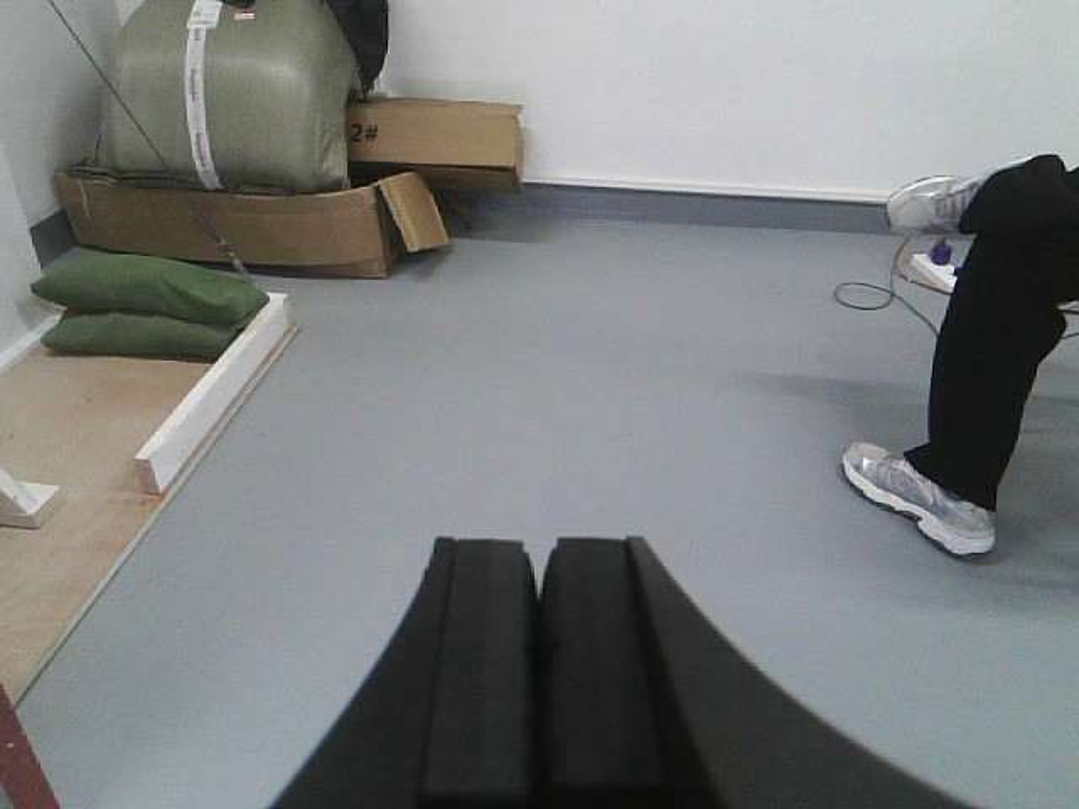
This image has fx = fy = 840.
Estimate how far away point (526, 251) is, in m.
2.52
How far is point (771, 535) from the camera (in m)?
1.48
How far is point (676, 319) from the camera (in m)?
2.17
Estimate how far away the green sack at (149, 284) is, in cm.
198.5
